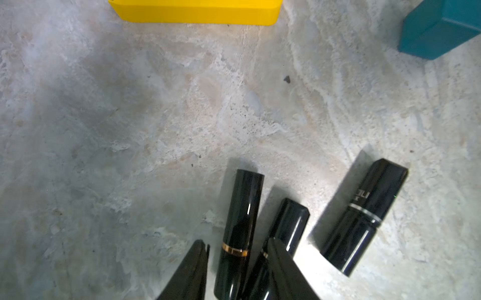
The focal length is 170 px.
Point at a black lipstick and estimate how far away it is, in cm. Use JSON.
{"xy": [351, 235], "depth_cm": 11.0}
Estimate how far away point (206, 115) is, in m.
0.135
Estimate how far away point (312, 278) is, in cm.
12.3
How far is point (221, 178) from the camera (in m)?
0.130
